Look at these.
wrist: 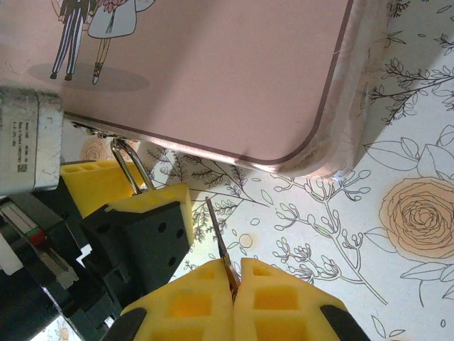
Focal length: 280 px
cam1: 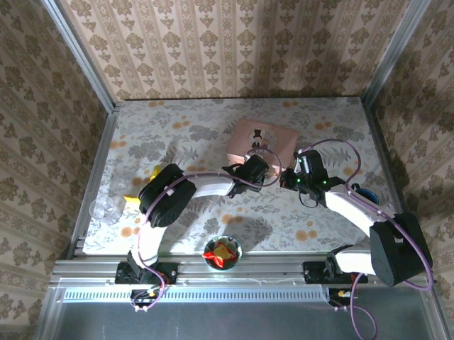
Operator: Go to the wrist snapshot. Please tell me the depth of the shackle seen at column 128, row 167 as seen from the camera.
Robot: about 20.3 centimeters
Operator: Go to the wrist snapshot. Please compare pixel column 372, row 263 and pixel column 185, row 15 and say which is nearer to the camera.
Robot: pixel column 185, row 15
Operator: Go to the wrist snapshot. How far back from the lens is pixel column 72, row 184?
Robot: about 17.7 centimeters
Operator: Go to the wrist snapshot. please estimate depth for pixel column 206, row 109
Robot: about 9.2 centimeters
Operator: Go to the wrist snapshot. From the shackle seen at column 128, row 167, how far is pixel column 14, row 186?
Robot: about 9.5 centimeters
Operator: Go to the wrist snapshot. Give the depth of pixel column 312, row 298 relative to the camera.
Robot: about 6.6 centimeters
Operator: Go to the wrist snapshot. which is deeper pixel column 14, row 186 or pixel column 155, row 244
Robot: pixel column 155, row 244
